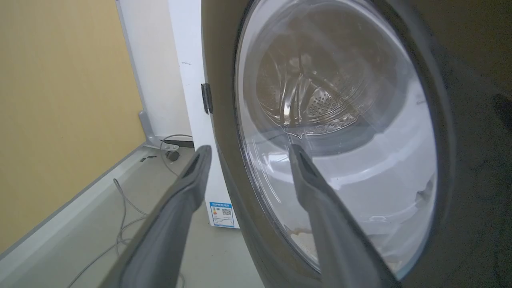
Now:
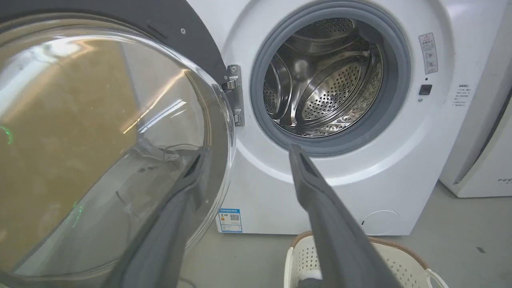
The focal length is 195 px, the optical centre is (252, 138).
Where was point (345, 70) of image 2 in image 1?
[351, 66]
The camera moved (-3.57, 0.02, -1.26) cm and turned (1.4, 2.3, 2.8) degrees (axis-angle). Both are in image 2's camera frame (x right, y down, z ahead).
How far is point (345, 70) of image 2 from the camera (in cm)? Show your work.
In image 1: (351, 66)
Lens distortion: small
Corrected for the turn = (351, 66) rotated by (-1.4, -2.3, -2.8) degrees = (337, 68)
Disparity in x = 337 - 345 = -8 px, too small to triangulate
Depth: about 71.7 cm
